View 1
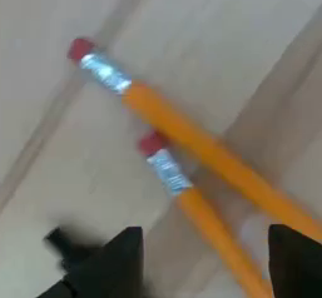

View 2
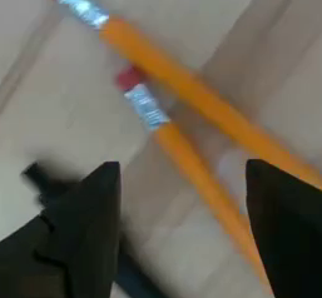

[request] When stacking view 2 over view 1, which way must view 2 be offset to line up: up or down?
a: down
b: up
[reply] a: down
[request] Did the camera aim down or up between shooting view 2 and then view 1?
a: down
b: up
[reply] b: up
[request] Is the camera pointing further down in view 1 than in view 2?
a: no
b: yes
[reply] a: no
